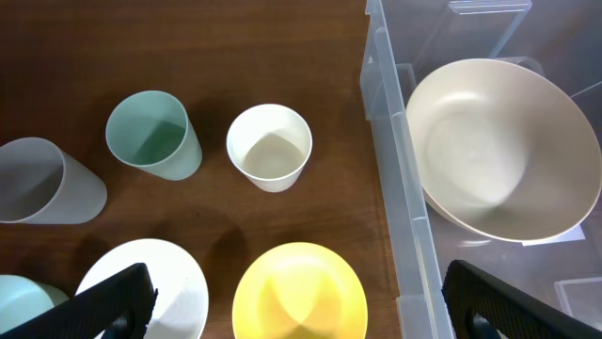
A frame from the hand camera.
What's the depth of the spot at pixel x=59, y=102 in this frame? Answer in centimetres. 38.2
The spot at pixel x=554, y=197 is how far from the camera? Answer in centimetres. 31.3
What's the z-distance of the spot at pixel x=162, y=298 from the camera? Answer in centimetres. 30.9
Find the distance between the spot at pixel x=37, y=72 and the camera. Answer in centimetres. 39.5
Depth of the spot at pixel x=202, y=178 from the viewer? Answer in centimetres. 35.4
